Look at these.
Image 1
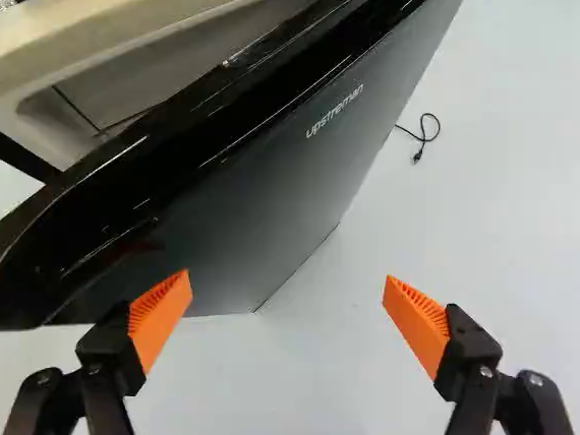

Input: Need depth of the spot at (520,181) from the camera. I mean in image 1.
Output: Estimated at 103.5 cm.
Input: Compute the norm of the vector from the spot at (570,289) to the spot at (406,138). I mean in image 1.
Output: Just about 85.2 cm.
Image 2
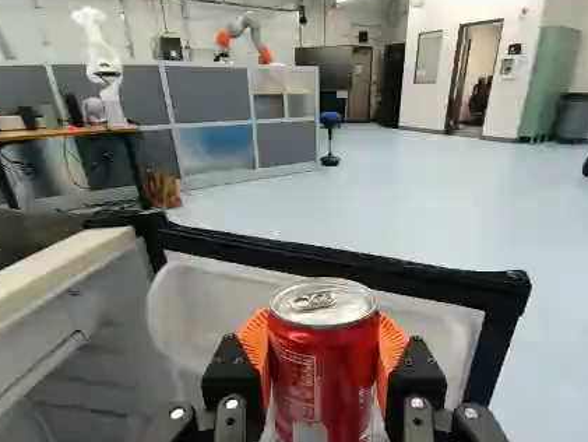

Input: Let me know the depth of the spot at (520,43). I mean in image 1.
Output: It's 137.1 cm away.
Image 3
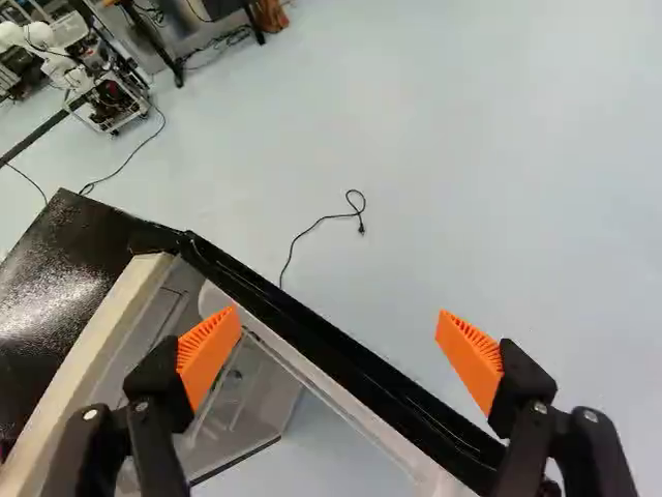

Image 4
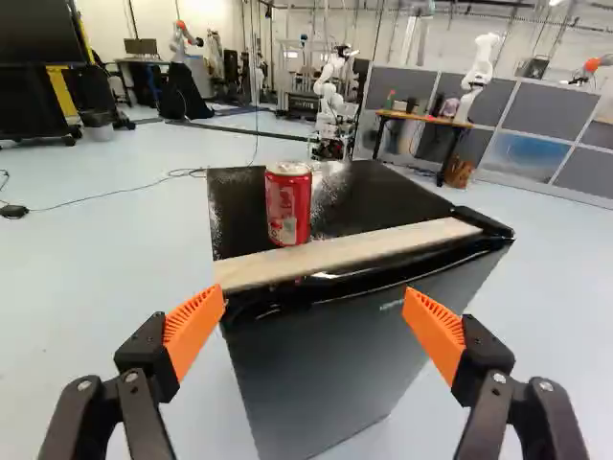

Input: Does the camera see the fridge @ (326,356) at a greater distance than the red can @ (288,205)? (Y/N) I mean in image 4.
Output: Y
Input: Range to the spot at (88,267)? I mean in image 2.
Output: 39.9 cm.
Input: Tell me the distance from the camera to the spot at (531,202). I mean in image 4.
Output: Around 274.2 cm.
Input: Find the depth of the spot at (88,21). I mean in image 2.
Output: About 261.1 cm from the camera.
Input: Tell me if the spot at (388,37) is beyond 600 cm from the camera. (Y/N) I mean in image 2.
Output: Y
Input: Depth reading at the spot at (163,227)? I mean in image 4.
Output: It's about 160.1 cm away.
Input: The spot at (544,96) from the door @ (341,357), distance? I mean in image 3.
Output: They're about 182.6 cm apart.
